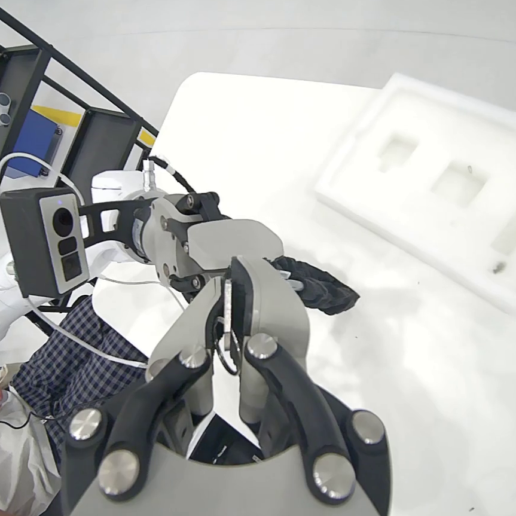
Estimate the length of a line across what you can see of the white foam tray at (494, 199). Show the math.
Real span ≈ 22.1 cm
Edge pixels: (422, 260), (511, 111)
Span in the image = √((511 − 422)² + (260 − 111)²) = 174 px
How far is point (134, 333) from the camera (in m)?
0.61
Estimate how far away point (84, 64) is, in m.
2.13
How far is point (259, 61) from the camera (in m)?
1.35
